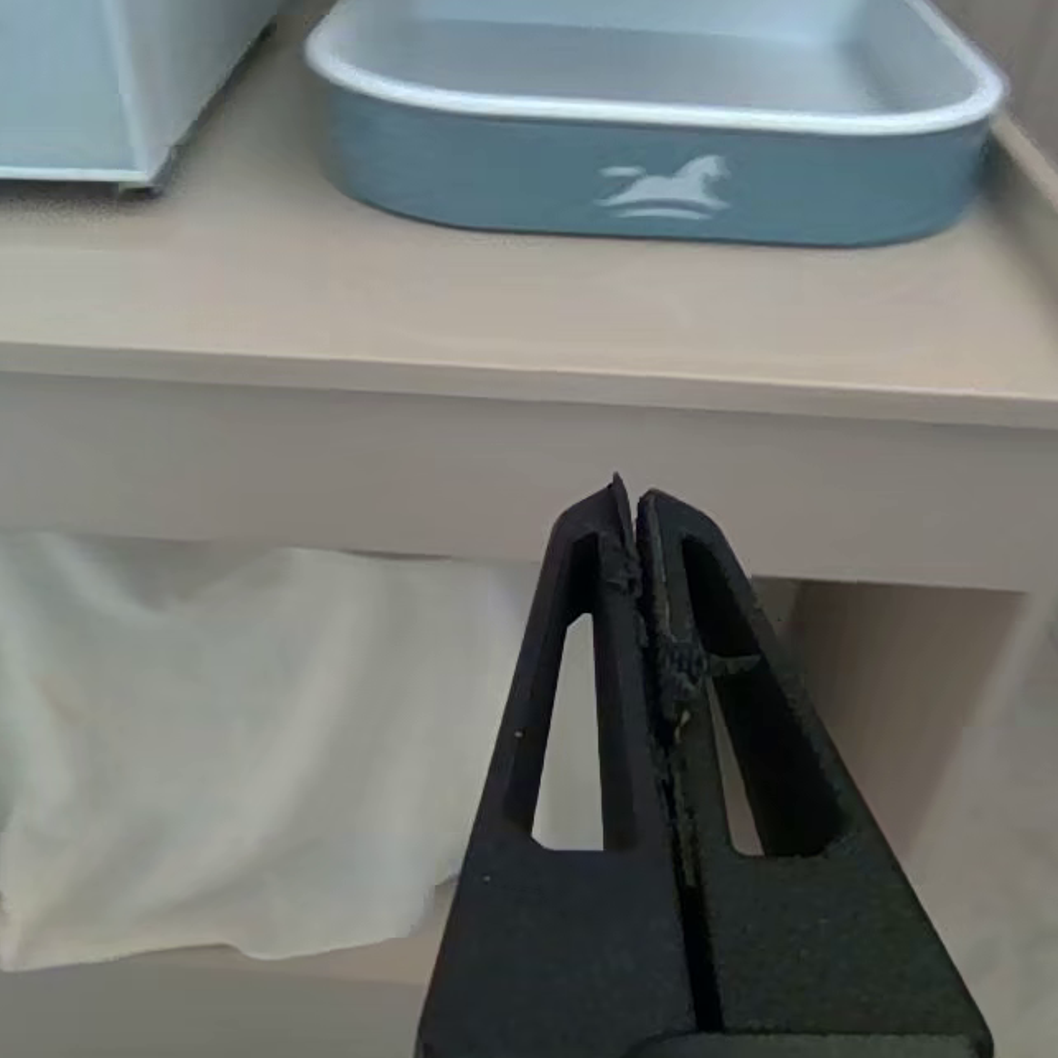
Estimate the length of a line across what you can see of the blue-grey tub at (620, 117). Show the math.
Physical span ≈ 30.1 cm
Opposite edges: (330, 117), (989, 117)
Apparent span = 989 - 330 = 659 px
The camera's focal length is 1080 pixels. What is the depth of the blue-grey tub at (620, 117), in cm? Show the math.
Depth = focal length × physical span / apparent span = 1080 × 30.1 / 659 = 49.3 cm
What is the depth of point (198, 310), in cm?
43.2
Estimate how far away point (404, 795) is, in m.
0.700
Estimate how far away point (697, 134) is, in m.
0.462
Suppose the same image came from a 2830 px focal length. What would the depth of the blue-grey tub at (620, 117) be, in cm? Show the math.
Depth = focal length × physical span / apparent span = 2830 × 30.1 / 659 = 129.3 cm
